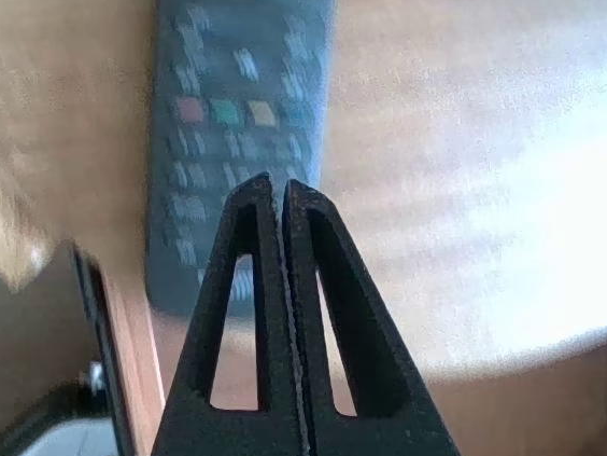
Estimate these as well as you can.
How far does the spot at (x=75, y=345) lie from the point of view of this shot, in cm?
80.3
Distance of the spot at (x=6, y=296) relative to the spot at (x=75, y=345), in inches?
3.9
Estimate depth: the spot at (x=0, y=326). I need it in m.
0.766
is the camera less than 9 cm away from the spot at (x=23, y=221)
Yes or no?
No
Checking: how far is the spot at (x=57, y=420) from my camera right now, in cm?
54.9
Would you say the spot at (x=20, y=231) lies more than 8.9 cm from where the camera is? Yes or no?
Yes
